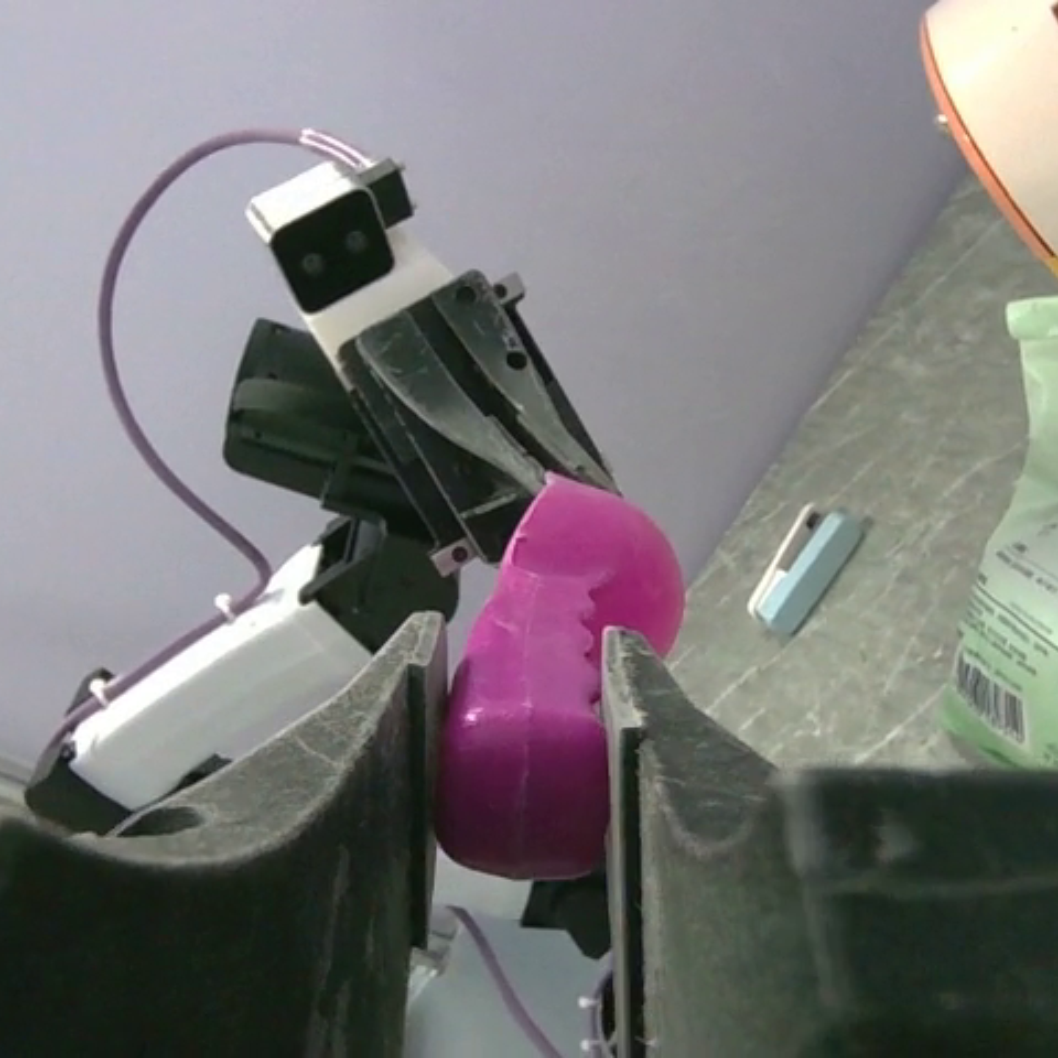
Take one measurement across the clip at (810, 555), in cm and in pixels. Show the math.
Actual size ~ 10.2 cm
Endpoints: (763, 623), (838, 515)
Size in the image = sqrt((838 - 763)**2 + (623 - 515)**2) = 131 px
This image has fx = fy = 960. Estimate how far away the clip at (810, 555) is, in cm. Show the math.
Depth = focal length * actual size / size in the image = 960 * 10.2 / 131 = 74.7 cm
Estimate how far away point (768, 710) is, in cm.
72.8
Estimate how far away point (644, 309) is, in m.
0.845
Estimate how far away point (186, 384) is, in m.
0.757
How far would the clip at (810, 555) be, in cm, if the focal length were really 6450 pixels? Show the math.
Depth = focal length * actual size / size in the image = 6450 * 10.2 / 131 = 502.2 cm
